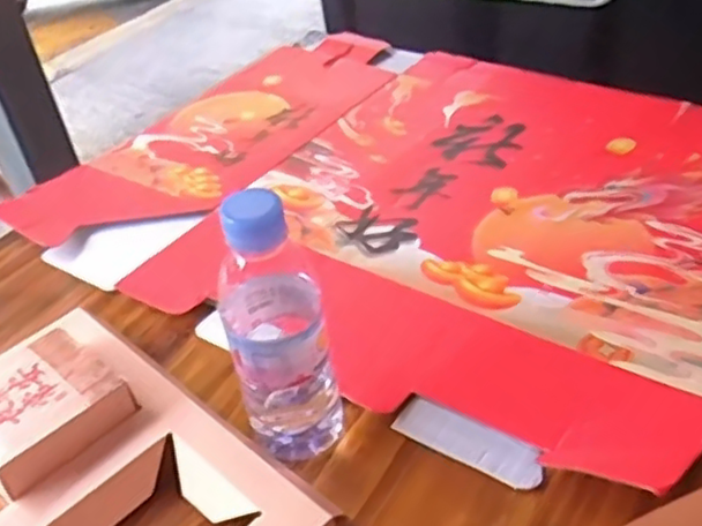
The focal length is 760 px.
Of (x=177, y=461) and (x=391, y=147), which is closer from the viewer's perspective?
(x=177, y=461)

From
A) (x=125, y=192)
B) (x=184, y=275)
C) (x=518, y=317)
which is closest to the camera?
(x=518, y=317)

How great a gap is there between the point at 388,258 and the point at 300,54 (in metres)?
0.441

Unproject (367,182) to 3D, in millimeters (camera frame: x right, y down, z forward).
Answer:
(16, -76, 722)

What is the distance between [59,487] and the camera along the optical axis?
1.512 feet

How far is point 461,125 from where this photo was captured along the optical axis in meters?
0.785

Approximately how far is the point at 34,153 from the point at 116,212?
0.496 metres

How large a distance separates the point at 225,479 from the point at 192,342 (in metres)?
0.150

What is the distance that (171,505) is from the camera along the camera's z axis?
0.468 metres

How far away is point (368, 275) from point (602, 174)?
0.253 meters

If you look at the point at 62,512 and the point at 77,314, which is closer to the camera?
the point at 62,512

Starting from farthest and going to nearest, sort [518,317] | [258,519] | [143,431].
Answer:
1. [518,317]
2. [143,431]
3. [258,519]

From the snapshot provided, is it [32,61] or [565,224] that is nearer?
[565,224]

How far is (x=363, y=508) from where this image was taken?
0.453 meters

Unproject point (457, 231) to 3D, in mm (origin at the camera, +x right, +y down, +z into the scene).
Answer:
(91, -27, 643)

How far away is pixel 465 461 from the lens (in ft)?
1.536

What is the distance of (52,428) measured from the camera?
0.462 meters

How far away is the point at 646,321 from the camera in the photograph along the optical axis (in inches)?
21.24

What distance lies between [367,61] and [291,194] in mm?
286

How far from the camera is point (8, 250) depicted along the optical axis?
707 mm

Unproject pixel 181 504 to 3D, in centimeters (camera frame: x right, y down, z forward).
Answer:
(-10.2, 14.6, 46.7)

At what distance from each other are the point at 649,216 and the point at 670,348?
0.536 feet

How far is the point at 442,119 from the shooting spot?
803mm
